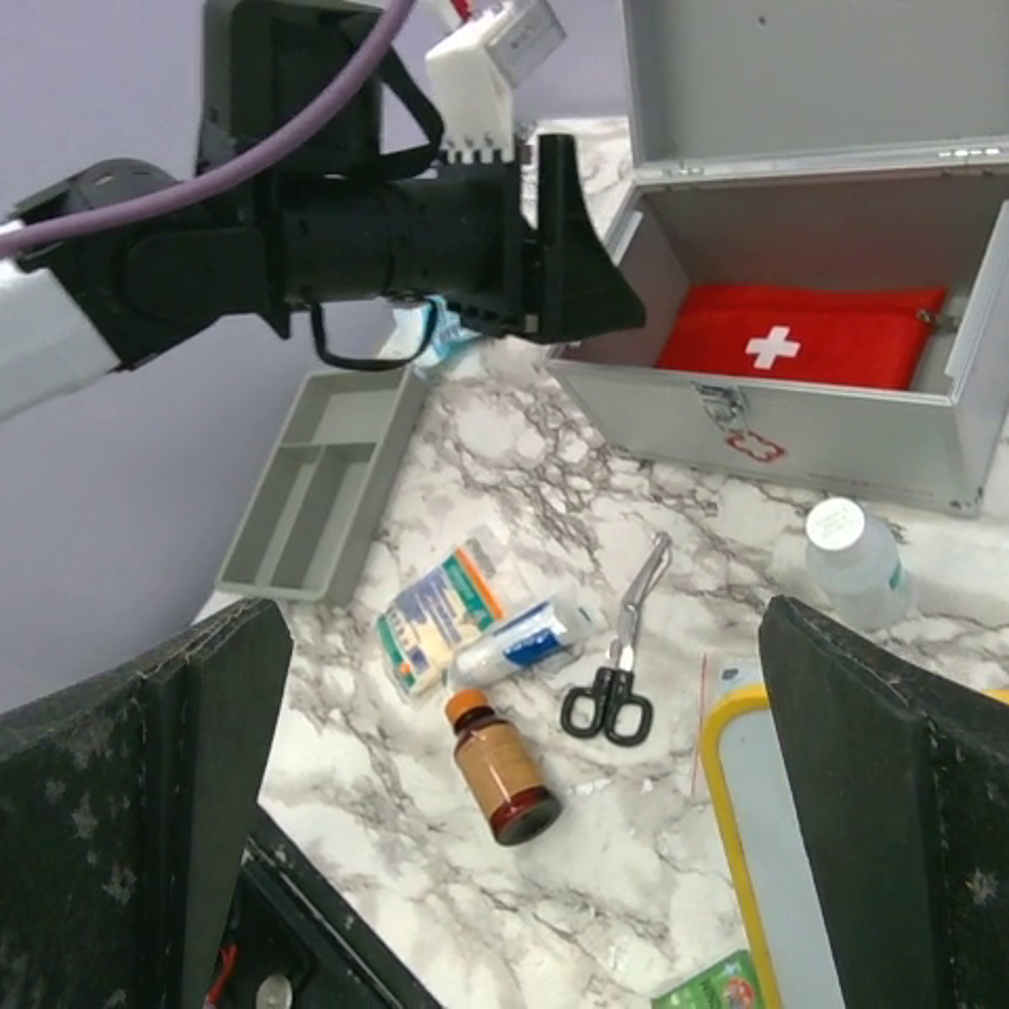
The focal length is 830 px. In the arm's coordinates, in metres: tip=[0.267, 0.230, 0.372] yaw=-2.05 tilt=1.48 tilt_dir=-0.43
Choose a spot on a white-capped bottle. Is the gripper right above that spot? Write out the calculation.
White-capped bottle: at (854, 562)
Going straight down, the gripper lands at: (755, 807)
Gap right in the image ≈ 0.036 m
Gap up in the image ≈ 0.141 m
Image right, in the arm's axes = (cos(yaw), sin(yaw)) = (cos(-2.05), sin(-2.05)) = (-0.461, -0.887)
Image up, in the arm's axes = (-sin(yaw), cos(yaw)) = (0.887, -0.461)
Move = gap right · image right + gap up · image up = 0.036 · (-0.461, -0.887) + 0.141 · (0.887, -0.461) = (0.108, -0.097) m
Goal = tip + move = (0.267, 0.230) + (0.108, -0.097) = (0.375, 0.133) m
Distance to move = √(0.108² + (-0.097)²) = 0.145 m
Lined up (within 0.02 m)? 0.145 ≥ 0.02, so no
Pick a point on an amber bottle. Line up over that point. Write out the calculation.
Amber bottle: at (495, 762)
Going straight down, the gripper lands at: (755, 807)
Gap right in the image ≈ -0.199 m
Gap up in the image ≈ 0.092 m
Image right, in the arm's axes = (cos(yaw), sin(yaw)) = (cos(-2.05), sin(-2.05)) = (-0.461, -0.887)
Image up, in the arm's axes = (-sin(yaw), cos(yaw)) = (0.887, -0.461)
Move = gap right · image right + gap up · image up = -0.199 · (-0.461, -0.887) + 0.092 · (0.887, -0.461) = (0.173, 0.134) m
Goal = tip + move = (0.267, 0.230) + (0.173, 0.134) = (0.440, 0.364) m
Distance to move = √(0.173² + 0.134²) = 0.219 m
Already lined up (within 0.02 m)? 0.219 ≥ 0.02, so no
